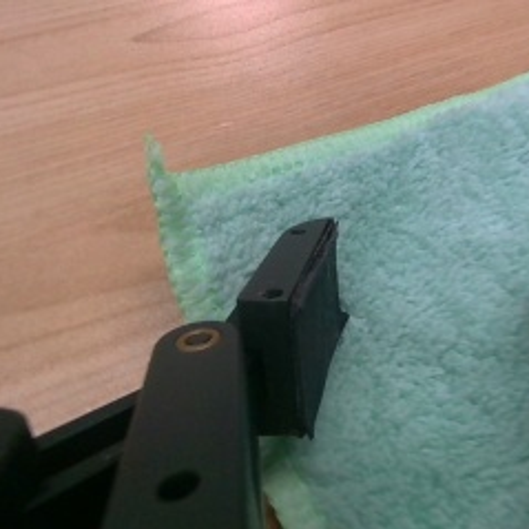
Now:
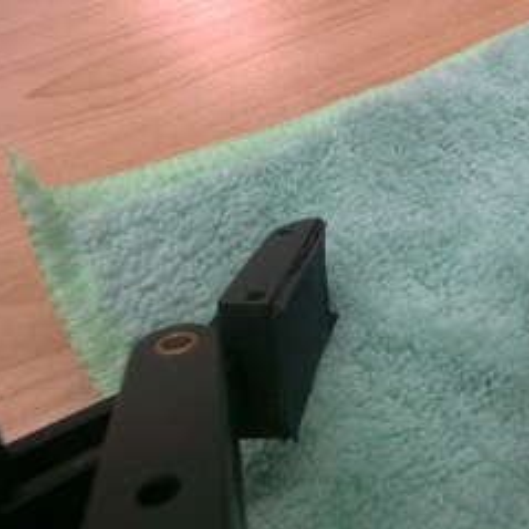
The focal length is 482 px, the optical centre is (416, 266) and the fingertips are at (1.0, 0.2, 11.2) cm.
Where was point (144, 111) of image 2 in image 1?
[242, 66]
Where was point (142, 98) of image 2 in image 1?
[240, 53]
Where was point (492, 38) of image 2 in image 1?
out of view
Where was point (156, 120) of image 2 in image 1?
[253, 76]
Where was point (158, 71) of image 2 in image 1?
[255, 30]
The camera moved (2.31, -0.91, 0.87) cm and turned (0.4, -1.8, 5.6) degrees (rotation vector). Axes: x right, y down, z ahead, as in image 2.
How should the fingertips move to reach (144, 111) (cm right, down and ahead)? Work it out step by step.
In image 1: (242, 66)
Lens distortion: small
Corrected for the turn = (242, 66) rotated by (-0.4, 1.8, -5.6) degrees = (241, 89)
Shift in x = 241 − 144 = 97 px
Pixels from centre = 241 − 416 = -175 px
Depth = (focal length × move right − pixels from centre × move ahead) ÷ shift = (482 × 2.31 − (-175) × 0.87) ÷ 97 = (1113.42 − (-152.25)) ÷ 97 = 1265.67 ÷ 97 = 13.0 cm
Right of the camera = (x − centre x) × depth ÷ focal length = (144 − 416) × 13.0 ÷ 482 = -7.3 cm
Down from the camera = (y − centre y) × depth ÷ focal length = (111 − 266) × 13.0 ÷ 482 = -4.2 cm
From the fingertips = (right, down, depth) − fingertips = (-7.3, -4.2, 13.0) − (1.0, 0.2, 11.2) = (-8.3, -4.4, 1.8) cm
Would the fingertips close on that exact spot? no
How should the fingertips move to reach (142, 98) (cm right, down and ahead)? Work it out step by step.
In image 1: (240, 53)
Lens distortion: small
Corrected for the turn = (240, 53) rotated by (-0.4, 1.8, -5.6) degrees = (238, 77)
Shift in x = 238 − 142 = 96 px
Pixels from centre = 238 − 416 = -178 px
Depth = (focal length × move right − pixels from centre × move ahead) ÷ shift = (482 × 2.31 − (-178) × 0.87) ÷ 96 = (1113.42 − (-154.86)) ÷ 96 = 1268.28 ÷ 96 = 13.2 cm
Right of the camera = (x − centre x) × depth ÷ focal length = (142 − 416) × 13.2 ÷ 482 = -7.5 cm
Down from the camera = (y − centre y) × depth ÷ focal length = (98 − 266) × 13.2 ÷ 482 = -4.6 cm
From the fingertips = (right, down, depth) − fingertips = (-7.5, -4.6, 13.2) − (1.0, 0.2, 11.2) = (-8.5, -4.8, 2.0) cm
Would the fingertips close on that exact spot? no
